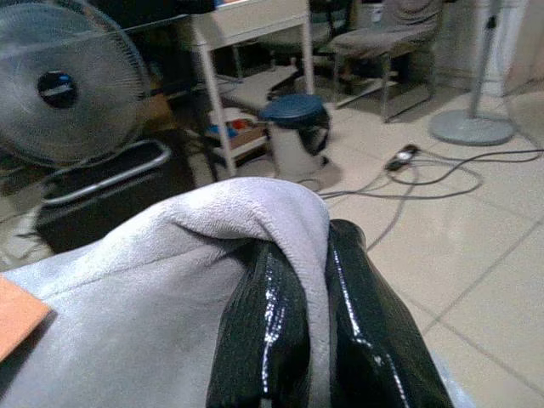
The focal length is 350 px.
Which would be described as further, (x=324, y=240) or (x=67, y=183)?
(x=67, y=183)

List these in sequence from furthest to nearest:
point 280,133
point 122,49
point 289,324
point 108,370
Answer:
1. point 280,133
2. point 122,49
3. point 108,370
4. point 289,324

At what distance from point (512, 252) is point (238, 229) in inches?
45.73

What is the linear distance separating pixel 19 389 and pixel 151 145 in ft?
3.735

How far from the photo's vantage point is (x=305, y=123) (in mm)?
1273

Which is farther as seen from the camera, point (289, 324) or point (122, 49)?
point (122, 49)

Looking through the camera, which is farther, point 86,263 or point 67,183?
point 67,183

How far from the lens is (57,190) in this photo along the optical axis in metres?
1.013

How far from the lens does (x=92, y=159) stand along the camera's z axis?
3.445 ft

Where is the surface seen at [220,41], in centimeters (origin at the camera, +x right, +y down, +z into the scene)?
(-19.5, -59.1, 124.8)

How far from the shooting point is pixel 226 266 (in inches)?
3.66

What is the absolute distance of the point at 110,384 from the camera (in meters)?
0.088

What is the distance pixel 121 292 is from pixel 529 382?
975mm

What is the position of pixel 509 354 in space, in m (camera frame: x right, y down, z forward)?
(0.551, 0.350, 0.812)

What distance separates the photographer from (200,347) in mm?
90

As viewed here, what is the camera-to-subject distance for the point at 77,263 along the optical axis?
0.343 feet

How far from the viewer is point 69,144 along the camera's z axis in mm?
969

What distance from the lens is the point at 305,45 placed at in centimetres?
146.4

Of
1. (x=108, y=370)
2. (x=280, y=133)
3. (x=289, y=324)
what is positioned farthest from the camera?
(x=280, y=133)

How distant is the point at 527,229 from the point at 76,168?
1.415 meters

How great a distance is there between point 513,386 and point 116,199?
3.604 ft

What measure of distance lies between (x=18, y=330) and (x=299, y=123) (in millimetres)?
1235

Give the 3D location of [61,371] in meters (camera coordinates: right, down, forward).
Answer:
(-0.054, 0.043, 0.088)
